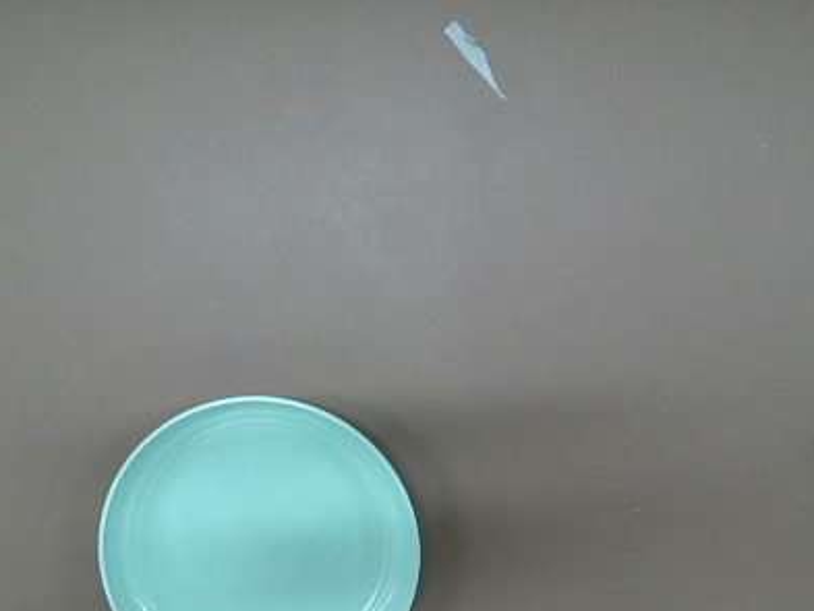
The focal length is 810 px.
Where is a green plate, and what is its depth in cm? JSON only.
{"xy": [259, 529], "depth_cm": 51.0}
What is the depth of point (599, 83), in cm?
48.3
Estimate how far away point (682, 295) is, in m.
0.498
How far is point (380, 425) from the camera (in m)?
0.509
